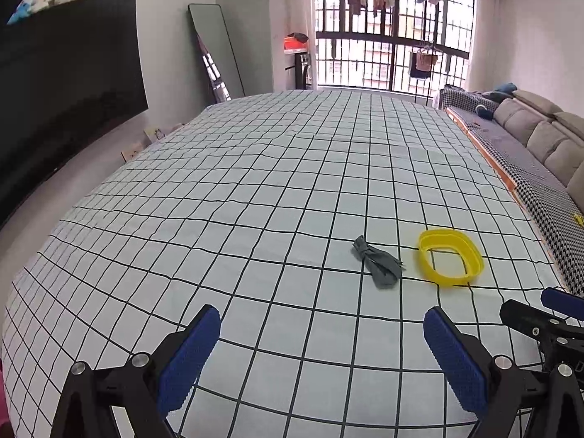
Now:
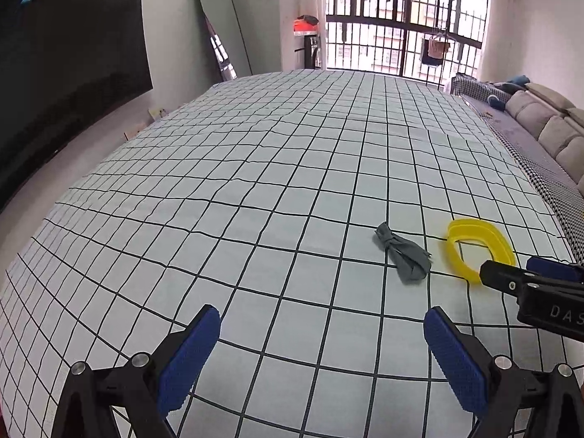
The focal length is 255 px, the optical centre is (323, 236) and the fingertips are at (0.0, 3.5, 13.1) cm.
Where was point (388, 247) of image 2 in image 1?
[364, 257]
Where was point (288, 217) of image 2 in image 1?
[278, 234]
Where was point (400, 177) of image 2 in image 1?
[379, 194]
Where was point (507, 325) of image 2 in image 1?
[477, 323]
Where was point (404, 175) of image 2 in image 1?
[382, 192]
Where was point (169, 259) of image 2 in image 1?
[173, 272]
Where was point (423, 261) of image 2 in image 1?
[394, 268]
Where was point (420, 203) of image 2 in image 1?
[396, 217]
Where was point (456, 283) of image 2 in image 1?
[427, 286]
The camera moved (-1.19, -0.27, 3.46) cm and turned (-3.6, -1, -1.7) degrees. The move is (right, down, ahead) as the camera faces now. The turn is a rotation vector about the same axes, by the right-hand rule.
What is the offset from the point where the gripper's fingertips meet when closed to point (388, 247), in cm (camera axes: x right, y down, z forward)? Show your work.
Same point in image 1: (364, 257)
Lens distortion: small
Corrected for the turn = (364, 257) rotated by (3.6, 1, 1.7) degrees = (368, 242)
Parallax in x = 368 - 388 = -20 px
Pixels from centre = 368 - 323 = 45 px
Depth = (focal length * move right - pixels from centre * move ahead) / parallax = (255 * (-1.19) - 45 * 3.46) / (-20) = (-303.45 - 155.7) / (-20) = -459.15 / (-20) = 23.0 cm
Right of the camera ≈ 6.0 cm
Down from the camera ≈ 1.0 cm
From the fingertips = (right, down, depth) - fingertips = (6.0, 1.0, 23.0) - (0.0, 3.5, 13.1) = (6.0, -2.5, 9.9) cm
Between the fingers? no
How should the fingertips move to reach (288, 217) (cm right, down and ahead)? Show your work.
Same point in image 1: (278, 234)
Lens distortion: small
Corrected for the turn = (278, 234) rotated by (3.6, 1, 1.7) degrees = (283, 217)
Parallax in x = 283 - 288 = -5 px, too small to triangulate
Depth ≈ 25.5 cm
Right of the camera = (x - centre x) * depth / focal length = (288 - 323) * 25.5 / 255 = -3.5 cm
Down from the camera = (y - centre y) * depth / focal length = (217 - 236) * 25.5 / 255 = -1.9 cm
From the fingertips = (right, down, depth) - fingertips = (-3.5, -1.9, 25.5) - (0.0, 3.5, 13.1) = (-3.5, -5.4, 12.4) cm
Between the fingers? no
